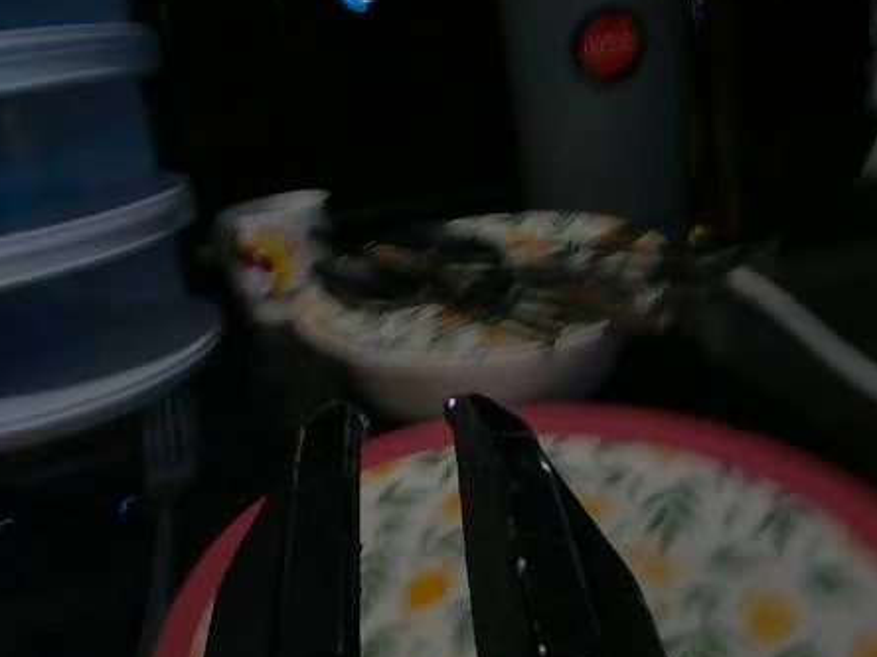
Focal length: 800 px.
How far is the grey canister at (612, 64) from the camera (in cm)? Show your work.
Real span: about 10.9 cm
Edges: (510, 66), (685, 63)
Span in the image = sqrt((685 - 510)^2 + (66 - 63)^2) = 175 px
Distance = focal length * real span / span in the image = 800 * 10.9 / 175 = 49.8 cm
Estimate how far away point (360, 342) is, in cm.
35.2
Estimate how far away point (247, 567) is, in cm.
7.8
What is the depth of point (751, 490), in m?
0.26
